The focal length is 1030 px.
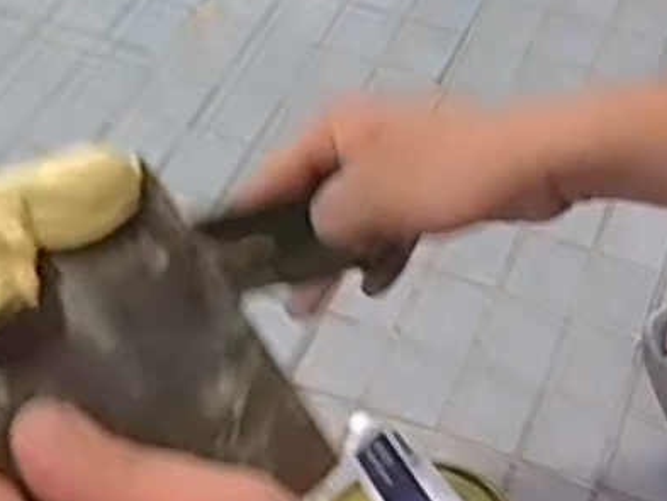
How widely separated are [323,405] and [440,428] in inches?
4.34

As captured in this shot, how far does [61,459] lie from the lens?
295mm

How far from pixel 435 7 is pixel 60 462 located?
1063 mm

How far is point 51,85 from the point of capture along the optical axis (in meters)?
1.285

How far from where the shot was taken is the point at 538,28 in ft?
4.066

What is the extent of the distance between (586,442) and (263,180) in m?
0.640

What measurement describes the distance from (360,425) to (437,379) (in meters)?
0.238

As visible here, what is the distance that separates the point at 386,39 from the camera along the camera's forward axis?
4.151 feet

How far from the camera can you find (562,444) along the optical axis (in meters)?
0.965

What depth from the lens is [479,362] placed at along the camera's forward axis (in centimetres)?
101.6

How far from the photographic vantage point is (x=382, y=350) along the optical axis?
3.337ft

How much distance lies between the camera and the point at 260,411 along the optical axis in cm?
33.2

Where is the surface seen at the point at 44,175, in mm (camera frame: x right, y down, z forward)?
(-73, -21, 302)

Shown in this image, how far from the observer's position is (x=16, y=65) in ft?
4.287

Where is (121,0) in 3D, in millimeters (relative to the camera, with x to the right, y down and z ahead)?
(-251, -311, 1353)

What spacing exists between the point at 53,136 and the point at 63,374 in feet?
3.144

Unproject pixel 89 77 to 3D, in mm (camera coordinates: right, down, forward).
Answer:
(-269, -203, 1283)
